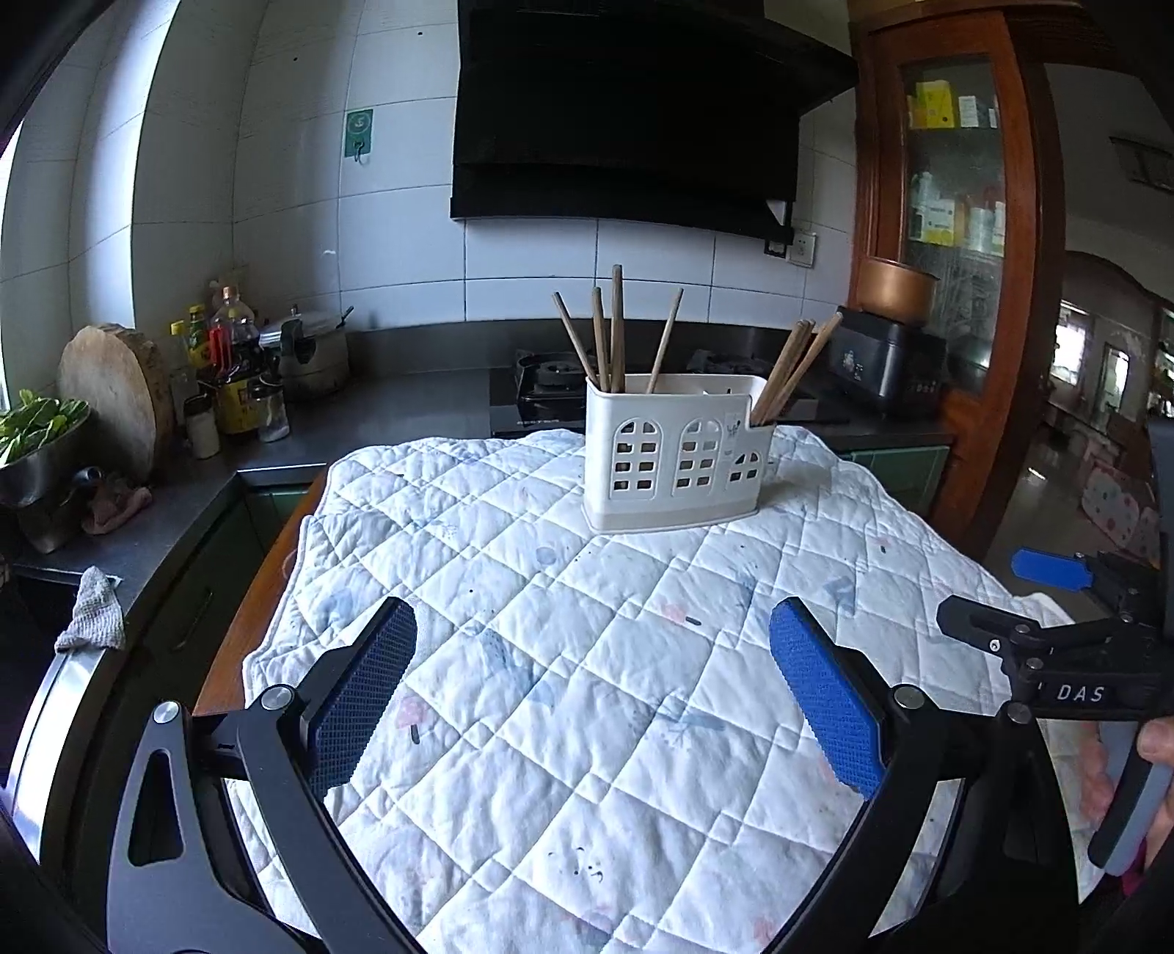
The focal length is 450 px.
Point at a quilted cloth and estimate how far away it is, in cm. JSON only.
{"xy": [593, 763], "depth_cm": 23.1}
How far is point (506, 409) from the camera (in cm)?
82.4
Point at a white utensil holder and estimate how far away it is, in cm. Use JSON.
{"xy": [674, 459], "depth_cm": 42.5}
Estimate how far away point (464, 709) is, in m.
0.26
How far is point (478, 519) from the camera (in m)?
0.46
